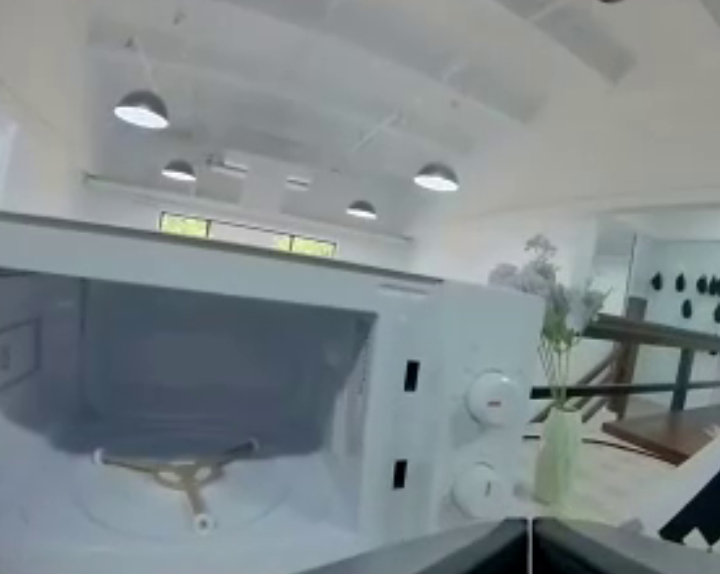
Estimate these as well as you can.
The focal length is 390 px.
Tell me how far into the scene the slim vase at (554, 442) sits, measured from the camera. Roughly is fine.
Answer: Approximately 42 centimetres.
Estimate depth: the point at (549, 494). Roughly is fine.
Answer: I'd say 41 centimetres.
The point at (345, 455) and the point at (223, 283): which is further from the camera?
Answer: I'd go with the point at (345, 455).
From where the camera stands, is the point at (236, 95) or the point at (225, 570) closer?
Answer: The point at (225, 570), I think.
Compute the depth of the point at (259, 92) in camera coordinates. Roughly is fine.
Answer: 495 centimetres.
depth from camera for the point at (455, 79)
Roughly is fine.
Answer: That's 411 centimetres.
